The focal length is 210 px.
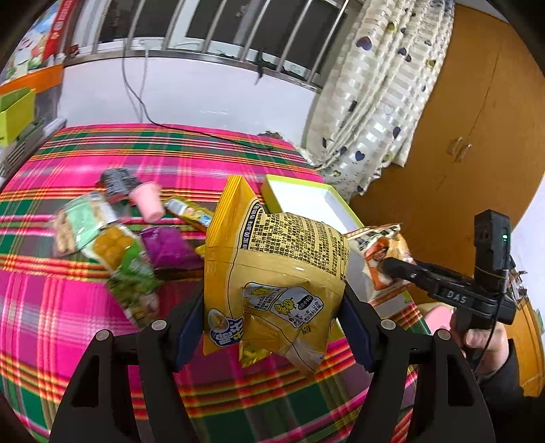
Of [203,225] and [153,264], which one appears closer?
[153,264]

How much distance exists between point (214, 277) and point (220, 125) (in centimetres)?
75.5

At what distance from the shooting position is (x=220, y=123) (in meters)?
0.696

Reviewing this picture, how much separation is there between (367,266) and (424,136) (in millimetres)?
934

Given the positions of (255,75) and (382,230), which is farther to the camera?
(255,75)

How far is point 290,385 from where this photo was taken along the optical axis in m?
0.157

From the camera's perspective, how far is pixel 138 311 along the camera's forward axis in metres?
0.140

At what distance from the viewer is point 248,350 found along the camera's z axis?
0.526 ft

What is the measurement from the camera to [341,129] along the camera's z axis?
762 millimetres

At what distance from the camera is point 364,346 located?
0.067 metres

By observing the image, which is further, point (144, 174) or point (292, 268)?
point (144, 174)

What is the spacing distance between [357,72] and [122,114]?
88.1 centimetres

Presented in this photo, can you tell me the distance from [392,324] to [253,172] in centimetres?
39.5

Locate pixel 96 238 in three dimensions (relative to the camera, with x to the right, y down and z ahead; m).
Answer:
(-0.192, 0.010, 0.172)

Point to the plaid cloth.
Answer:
(68, 306)

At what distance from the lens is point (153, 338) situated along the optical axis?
0.062m

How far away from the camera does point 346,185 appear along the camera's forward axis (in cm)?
98.7

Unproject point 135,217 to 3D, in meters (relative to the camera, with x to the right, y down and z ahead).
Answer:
(-0.179, -0.015, 0.235)
